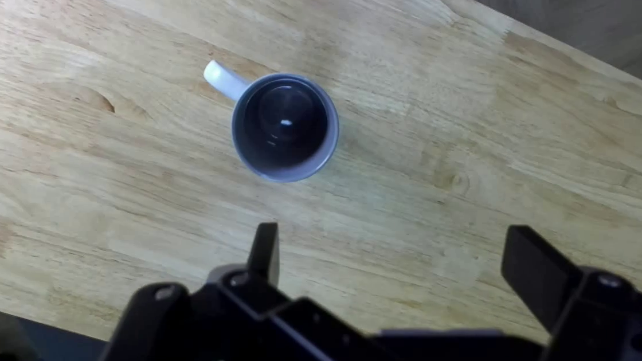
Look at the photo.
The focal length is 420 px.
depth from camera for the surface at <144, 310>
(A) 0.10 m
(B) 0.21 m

A

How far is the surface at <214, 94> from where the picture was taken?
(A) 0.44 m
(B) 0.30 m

A

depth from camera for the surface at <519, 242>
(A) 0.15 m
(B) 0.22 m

A

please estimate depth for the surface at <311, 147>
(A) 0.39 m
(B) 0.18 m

A

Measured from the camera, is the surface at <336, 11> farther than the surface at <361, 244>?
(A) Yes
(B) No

B

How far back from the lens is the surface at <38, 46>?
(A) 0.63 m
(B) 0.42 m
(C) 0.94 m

B

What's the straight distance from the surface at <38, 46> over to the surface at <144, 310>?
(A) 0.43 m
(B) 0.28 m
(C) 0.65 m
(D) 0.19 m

A

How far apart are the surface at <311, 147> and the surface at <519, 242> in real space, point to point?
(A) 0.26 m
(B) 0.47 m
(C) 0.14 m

A

